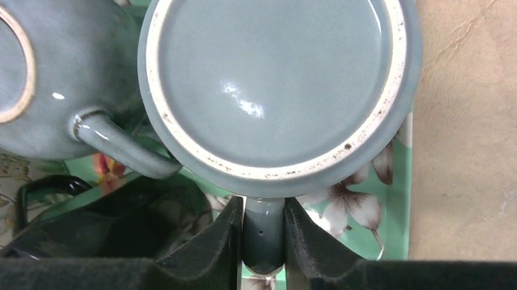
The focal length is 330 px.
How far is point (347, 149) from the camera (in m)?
0.11
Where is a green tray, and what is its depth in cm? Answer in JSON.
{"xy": [393, 194], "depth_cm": 19.7}
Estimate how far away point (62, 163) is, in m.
0.24
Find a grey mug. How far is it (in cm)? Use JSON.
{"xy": [277, 74], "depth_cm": 11.3}
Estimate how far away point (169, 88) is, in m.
0.12
